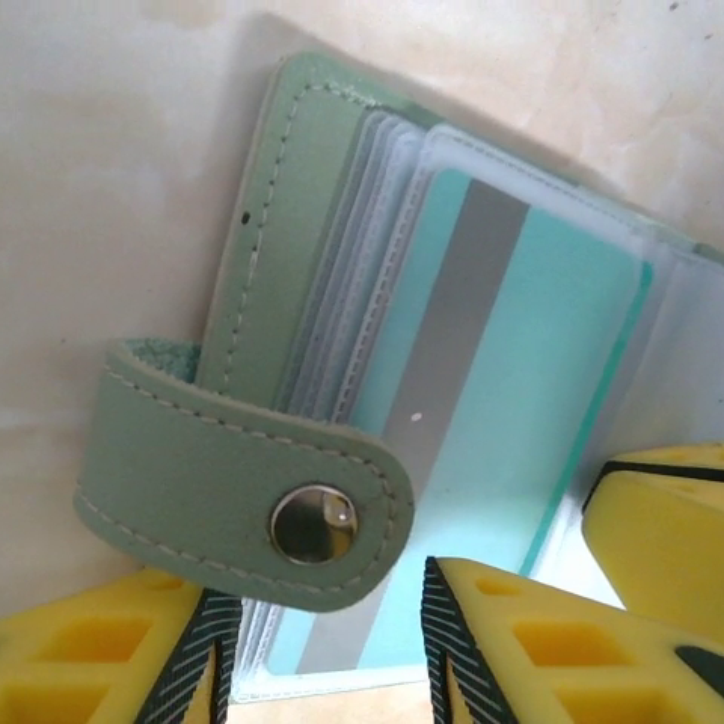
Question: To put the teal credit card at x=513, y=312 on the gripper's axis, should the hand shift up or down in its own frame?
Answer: You'd move up.

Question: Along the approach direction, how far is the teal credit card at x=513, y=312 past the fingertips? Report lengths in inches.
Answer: About 1.1 in.

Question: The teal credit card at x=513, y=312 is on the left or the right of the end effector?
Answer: It's right for the teal credit card at x=513, y=312.

